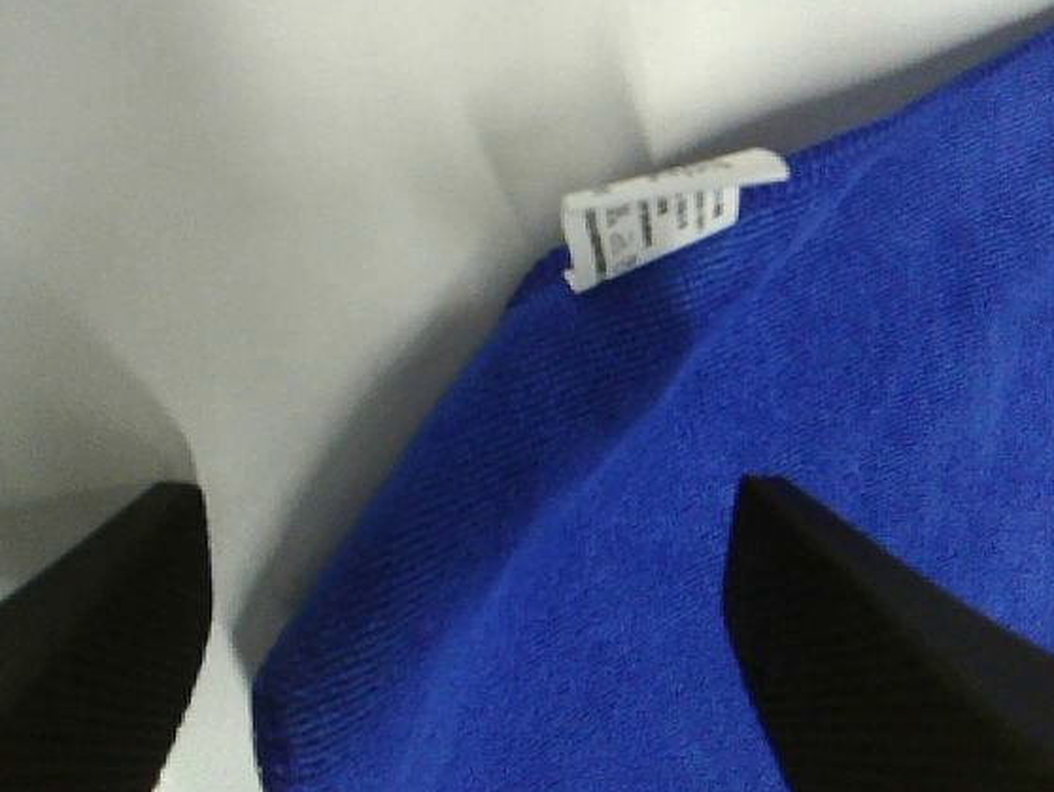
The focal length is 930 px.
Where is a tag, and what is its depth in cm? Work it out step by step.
Position in the image: (667, 212)
Endpoints: (568, 246), (779, 155)
Span in pixels = √((779 − 568)² + (246 − 155)²) = 230 px
True span ≈ 3.1 cm
Distance from the camera = focal length × true span ÷ span in pixels = 930 × 3.1 ÷ 230 = 12.5 cm
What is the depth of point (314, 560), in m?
0.136
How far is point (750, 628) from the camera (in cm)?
11.3
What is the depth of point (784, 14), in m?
0.157
